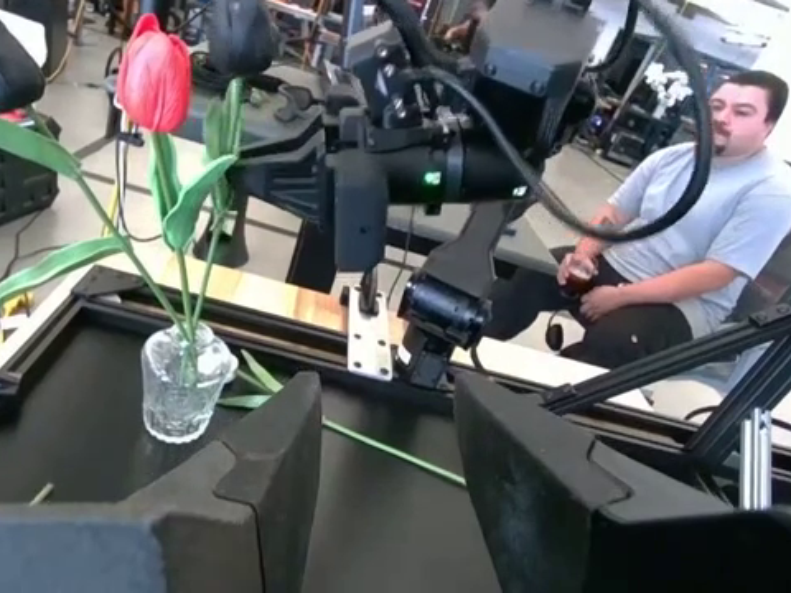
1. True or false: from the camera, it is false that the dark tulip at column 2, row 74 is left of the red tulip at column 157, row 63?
false
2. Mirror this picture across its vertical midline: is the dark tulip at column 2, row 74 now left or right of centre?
right
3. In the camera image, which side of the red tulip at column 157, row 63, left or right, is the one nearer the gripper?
right
